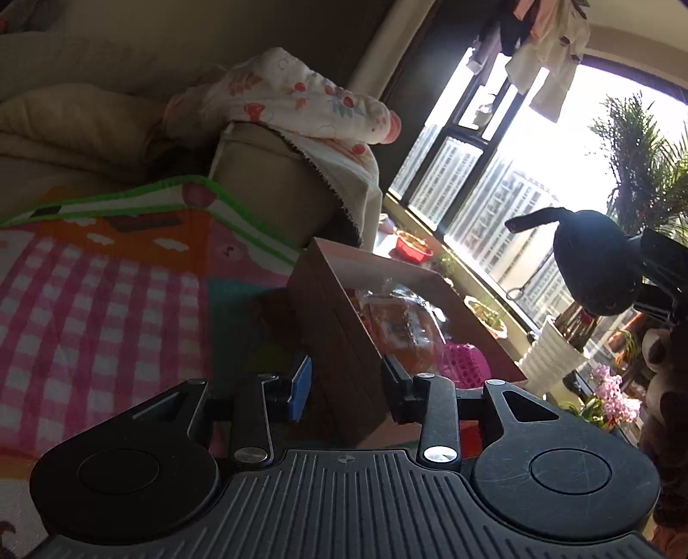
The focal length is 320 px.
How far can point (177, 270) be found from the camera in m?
0.281

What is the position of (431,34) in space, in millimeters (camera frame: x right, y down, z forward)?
(275, -788, 759)

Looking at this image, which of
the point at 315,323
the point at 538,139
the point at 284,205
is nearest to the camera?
the point at 315,323

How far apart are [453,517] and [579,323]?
1.728 meters

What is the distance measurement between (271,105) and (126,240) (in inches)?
11.19

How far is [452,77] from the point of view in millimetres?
907

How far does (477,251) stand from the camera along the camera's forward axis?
8.335 ft

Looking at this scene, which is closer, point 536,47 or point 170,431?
point 170,431

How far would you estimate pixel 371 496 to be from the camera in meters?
0.049

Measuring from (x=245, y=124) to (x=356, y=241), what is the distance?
23.0 centimetres

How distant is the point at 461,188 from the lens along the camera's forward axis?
8.682 feet

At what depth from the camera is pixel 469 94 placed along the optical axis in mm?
2585

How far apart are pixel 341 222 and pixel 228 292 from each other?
20.8 centimetres

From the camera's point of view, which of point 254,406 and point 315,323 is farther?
point 315,323

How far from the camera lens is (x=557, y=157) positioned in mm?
1920

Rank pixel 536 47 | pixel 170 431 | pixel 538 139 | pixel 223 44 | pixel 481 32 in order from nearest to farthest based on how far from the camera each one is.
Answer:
pixel 170 431 → pixel 223 44 → pixel 536 47 → pixel 481 32 → pixel 538 139

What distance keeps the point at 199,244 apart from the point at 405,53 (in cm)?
72.8

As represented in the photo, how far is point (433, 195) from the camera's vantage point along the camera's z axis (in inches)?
118.57

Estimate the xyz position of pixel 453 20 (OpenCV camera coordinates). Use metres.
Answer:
(0.351, -0.852, 0.731)

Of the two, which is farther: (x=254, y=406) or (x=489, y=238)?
(x=489, y=238)

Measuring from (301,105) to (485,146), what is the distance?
101.04 inches

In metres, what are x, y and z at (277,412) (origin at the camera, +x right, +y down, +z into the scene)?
(-0.021, 0.040, 0.094)

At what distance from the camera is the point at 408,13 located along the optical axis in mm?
585
